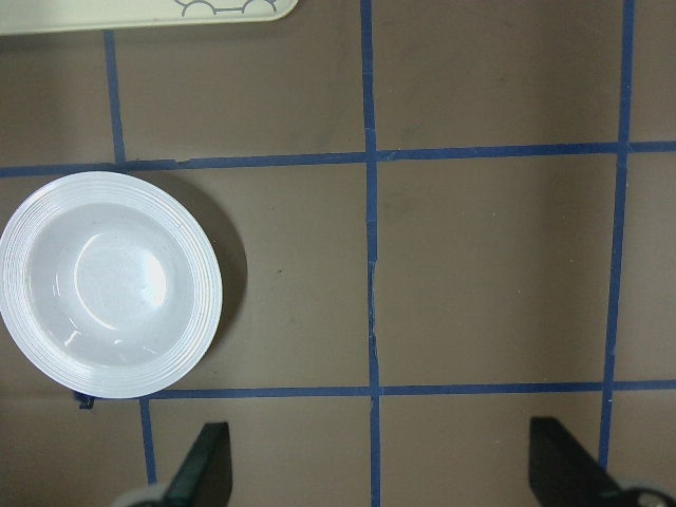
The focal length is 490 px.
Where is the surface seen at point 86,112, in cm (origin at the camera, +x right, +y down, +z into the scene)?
(-25.1, -13.4, 47.2)

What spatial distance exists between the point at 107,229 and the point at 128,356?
128 mm

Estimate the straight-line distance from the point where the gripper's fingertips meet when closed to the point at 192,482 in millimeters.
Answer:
66

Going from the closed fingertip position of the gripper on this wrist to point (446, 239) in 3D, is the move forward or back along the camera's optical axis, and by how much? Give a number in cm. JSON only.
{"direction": "forward", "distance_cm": 32.1}

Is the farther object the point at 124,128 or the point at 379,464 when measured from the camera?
the point at 379,464

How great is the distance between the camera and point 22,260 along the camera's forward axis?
18.40 inches

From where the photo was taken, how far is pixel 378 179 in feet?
1.55

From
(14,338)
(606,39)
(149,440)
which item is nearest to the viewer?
(606,39)

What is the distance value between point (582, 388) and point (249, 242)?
371 mm

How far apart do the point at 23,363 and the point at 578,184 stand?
596mm

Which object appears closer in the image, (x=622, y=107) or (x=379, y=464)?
(x=622, y=107)

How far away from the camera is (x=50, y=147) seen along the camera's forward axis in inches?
18.84

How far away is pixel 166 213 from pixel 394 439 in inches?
12.85

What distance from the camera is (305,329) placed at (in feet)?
1.64

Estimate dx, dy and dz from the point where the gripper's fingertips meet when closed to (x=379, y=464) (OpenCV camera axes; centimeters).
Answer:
(2.7, 16.9, 36.2)

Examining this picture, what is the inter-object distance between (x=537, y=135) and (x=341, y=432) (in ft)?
1.18

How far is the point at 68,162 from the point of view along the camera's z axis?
0.48 m

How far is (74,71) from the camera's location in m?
0.47

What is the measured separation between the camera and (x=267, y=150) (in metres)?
0.47

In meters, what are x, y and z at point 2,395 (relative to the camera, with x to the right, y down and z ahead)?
(-0.368, 0.157, 0.522)

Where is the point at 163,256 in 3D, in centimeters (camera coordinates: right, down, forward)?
(-17.9, 0.6, 48.2)

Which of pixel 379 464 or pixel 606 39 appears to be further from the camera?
pixel 379 464

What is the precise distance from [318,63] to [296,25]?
0.04 meters

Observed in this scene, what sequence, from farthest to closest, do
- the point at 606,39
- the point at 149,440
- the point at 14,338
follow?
the point at 149,440
the point at 14,338
the point at 606,39

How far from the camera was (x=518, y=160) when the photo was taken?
18.37 inches

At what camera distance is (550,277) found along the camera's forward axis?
484 mm

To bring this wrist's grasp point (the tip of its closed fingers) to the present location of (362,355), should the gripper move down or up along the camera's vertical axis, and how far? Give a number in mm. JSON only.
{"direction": "down", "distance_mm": 48}
